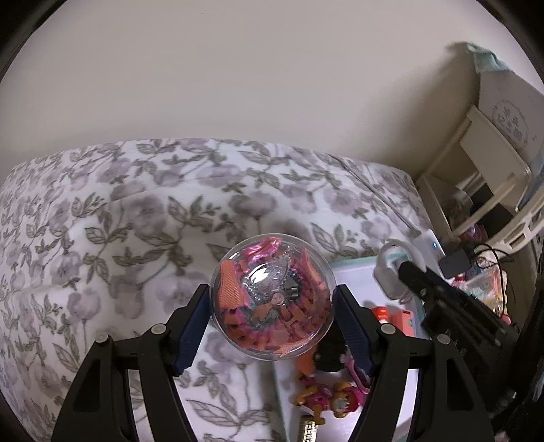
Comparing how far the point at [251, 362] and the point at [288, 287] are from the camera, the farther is the point at [251, 362].
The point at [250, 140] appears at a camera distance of 15.0 in.
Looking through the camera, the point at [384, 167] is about 16.9 in away.
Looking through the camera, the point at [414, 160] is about 17.4 in away.
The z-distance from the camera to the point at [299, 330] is 4.1 in.
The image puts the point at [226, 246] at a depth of 10.4 in.
